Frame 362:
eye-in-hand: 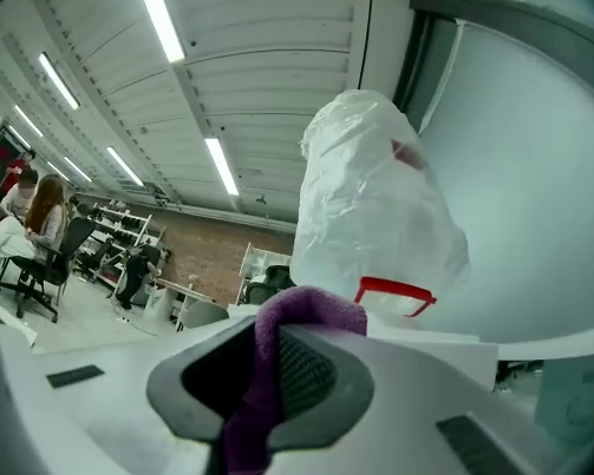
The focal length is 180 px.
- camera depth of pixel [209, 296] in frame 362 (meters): 3.12
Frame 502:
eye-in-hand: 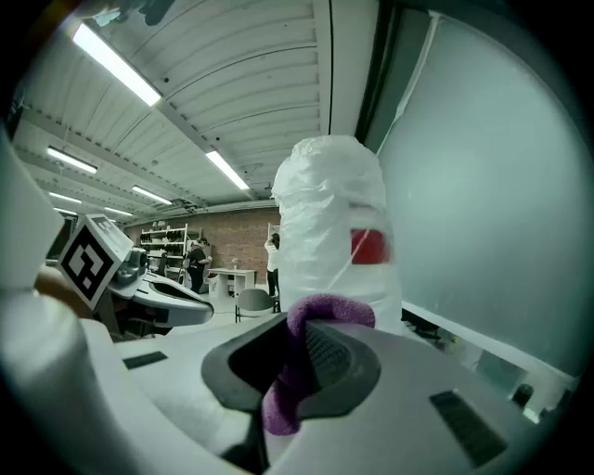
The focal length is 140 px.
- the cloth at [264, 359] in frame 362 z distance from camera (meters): 0.09
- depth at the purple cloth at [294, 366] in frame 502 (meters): 0.09
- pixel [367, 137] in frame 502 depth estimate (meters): 1.32
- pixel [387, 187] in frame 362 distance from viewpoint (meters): 0.22
